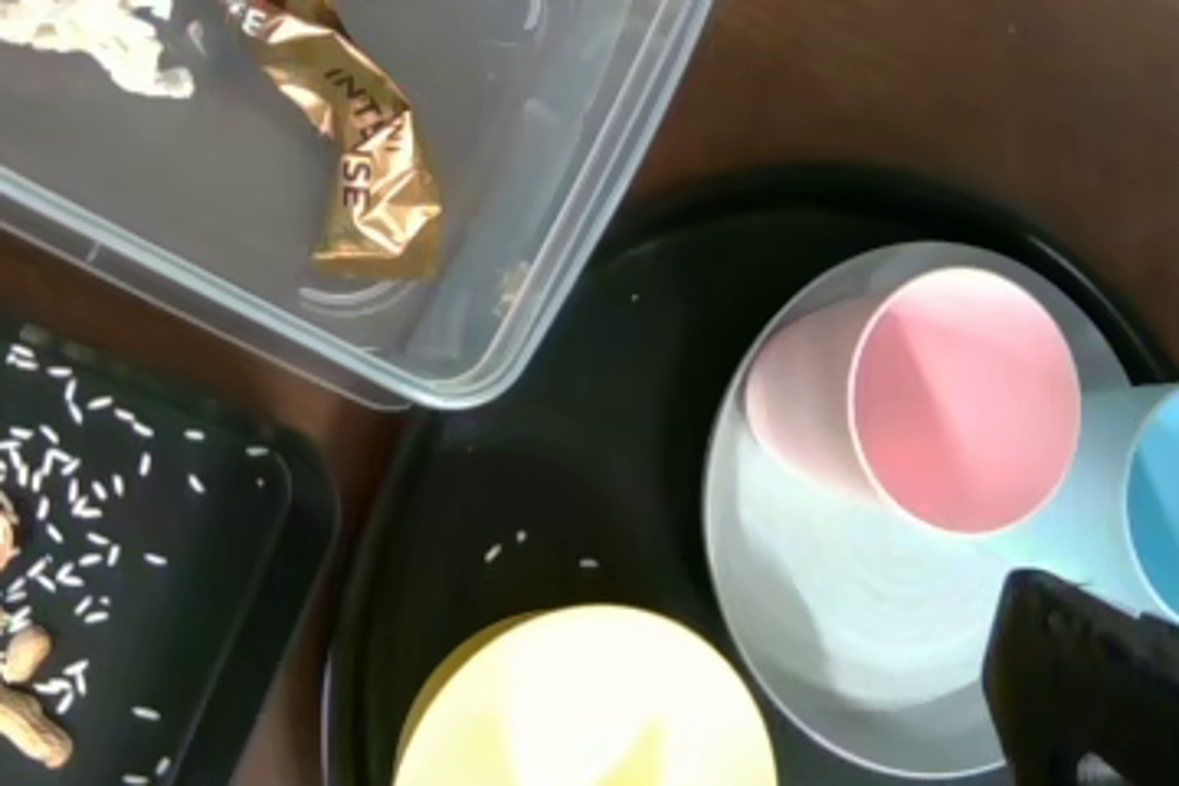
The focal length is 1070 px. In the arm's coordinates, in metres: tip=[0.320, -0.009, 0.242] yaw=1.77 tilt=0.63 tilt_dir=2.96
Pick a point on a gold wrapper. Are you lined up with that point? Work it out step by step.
Gold wrapper: at (381, 240)
Spot straight below the gripper: (265, 455)
Gap right in the image ≈ 0.031 m
Gap up in the image ≈ 0.067 m
Image right, in the arm's axes = (cos(yaw), sin(yaw)) = (cos(1.77), sin(1.77)) = (-0.198, 0.980)
Image up, in the arm's axes = (-sin(yaw), cos(yaw)) = (-0.980, -0.198)
Move = gap right * image right + gap up * image up = 0.031 * (-0.198, 0.980) + 0.067 * (-0.980, -0.198) = (-0.072, 0.017) m
Goal = tip + move = (0.320, -0.009) + (-0.072, 0.017) = (0.248, 0.008) m
Distance to move = sqrt((-0.072)^2 + 0.017^2) = 0.074 m
Lined up (within 0.02 m)? 0.074 >= 0.02, so no
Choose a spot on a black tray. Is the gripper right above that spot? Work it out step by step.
Black tray: at (191, 643)
Spot straight below the gripper: (265, 455)
Gap right in the image ≈ -0.020 m
Gap up in the image ≈ -0.056 m
Image right, in the arm's axes = (cos(yaw), sin(yaw)) = (cos(1.77), sin(1.77)) = (-0.198, 0.980)
Image up, in the arm's axes = (-sin(yaw), cos(yaw)) = (-0.980, -0.198)
Move = gap right * image right + gap up * image up = -0.020 * (-0.198, 0.980) + (-0.056) * (-0.980, -0.198) = (0.059, -0.009) m
Goal = tip + move = (0.320, -0.009) + (0.059, -0.009) = (0.379, -0.018) m
Distance to move = sqrt(0.059^2 + (-0.009)^2) = 0.060 m
Lined up (within 0.02 m)? 0.060 >= 0.02, so no
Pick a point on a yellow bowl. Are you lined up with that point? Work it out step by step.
Yellow bowl: at (584, 728)
Spot straight below the gripper: (265, 455)
Gap right in the image ≈ 0.106 m
Gap up in the image ≈ -0.089 m
Image right, in the arm's axes = (cos(yaw), sin(yaw)) = (cos(1.77), sin(1.77)) = (-0.198, 0.980)
Image up, in the arm's axes = (-sin(yaw), cos(yaw)) = (-0.980, -0.198)
Move = gap right * image right + gap up * image up = 0.106 * (-0.198, 0.980) + (-0.089) * (-0.980, -0.198) = (0.066, 0.122) m
Goal = tip + move = (0.320, -0.009) + (0.066, 0.122) = (0.386, 0.113) m
Distance to move = sqrt(0.066^2 + 0.122^2) = 0.139 m
Lined up (within 0.02 m)? 0.139 >= 0.02, so no
